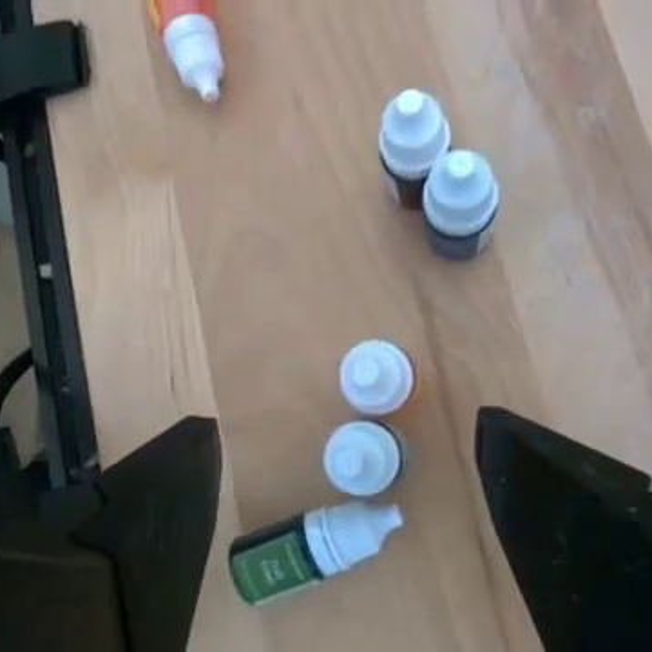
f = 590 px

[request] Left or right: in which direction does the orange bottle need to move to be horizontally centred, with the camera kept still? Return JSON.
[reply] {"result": "right"}
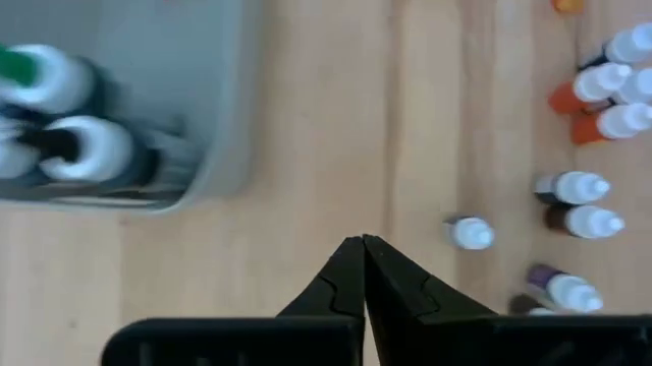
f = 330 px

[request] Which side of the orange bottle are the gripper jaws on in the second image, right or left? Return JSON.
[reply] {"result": "left"}
